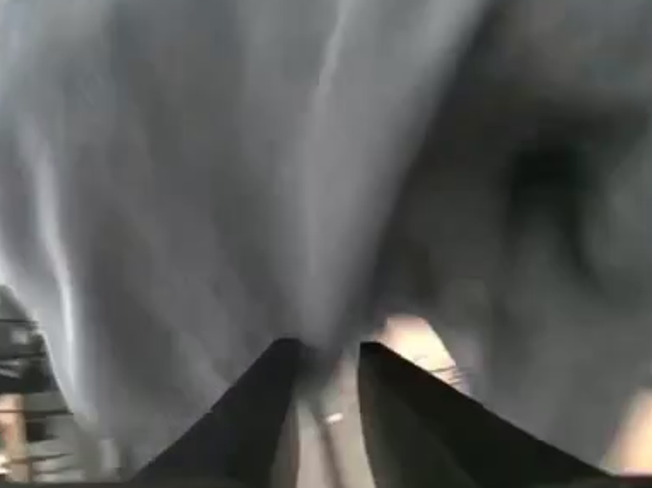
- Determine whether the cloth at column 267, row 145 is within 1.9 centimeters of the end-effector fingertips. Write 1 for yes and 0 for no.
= 0
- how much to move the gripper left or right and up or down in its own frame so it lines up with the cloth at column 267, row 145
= left by 1.1 centimeters and up by 3.9 centimeters
